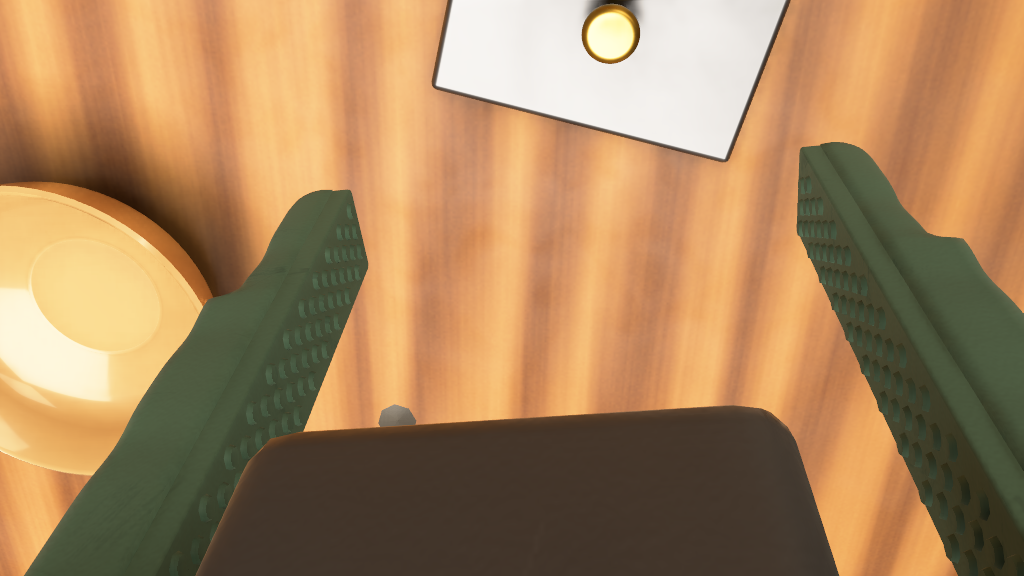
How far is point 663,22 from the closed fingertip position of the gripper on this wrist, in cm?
20.7

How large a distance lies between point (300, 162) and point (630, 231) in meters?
0.148

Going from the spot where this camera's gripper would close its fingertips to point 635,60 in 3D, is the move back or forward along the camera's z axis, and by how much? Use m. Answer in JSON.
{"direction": "forward", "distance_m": 0.189}

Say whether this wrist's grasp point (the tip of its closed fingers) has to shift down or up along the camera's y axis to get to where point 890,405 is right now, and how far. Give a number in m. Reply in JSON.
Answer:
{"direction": "down", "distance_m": 0.030}

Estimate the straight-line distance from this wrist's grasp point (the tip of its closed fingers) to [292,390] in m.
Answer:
0.065

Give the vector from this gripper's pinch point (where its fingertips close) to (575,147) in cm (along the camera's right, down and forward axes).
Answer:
(1.6, -4.5, 21.5)

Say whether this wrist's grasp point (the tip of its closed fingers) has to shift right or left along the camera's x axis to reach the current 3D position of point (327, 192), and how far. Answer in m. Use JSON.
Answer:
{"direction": "left", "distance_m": 0.045}

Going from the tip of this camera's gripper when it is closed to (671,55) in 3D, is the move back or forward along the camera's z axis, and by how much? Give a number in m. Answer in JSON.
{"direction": "forward", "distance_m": 0.187}

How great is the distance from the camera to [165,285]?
1.378 ft

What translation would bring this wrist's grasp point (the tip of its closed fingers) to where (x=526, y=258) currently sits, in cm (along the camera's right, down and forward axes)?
(-0.5, 0.1, 24.3)

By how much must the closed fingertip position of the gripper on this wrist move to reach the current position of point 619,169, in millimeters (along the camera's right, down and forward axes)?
(35, -36, 219)

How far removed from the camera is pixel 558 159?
1.267 feet

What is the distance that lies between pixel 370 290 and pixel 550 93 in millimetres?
129

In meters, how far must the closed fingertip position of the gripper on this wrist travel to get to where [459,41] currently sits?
0.211

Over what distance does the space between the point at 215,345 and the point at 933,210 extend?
1.132 ft

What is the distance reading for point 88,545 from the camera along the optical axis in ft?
0.303

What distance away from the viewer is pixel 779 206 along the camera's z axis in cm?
39.0

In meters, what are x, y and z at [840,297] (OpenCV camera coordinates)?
(0.049, 0.001, 0.135)

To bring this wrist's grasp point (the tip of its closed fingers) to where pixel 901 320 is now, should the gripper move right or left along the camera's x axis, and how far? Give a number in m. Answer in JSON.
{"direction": "right", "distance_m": 0.036}

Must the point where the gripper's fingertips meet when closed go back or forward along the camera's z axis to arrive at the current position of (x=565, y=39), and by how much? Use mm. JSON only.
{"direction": "forward", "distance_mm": 187}
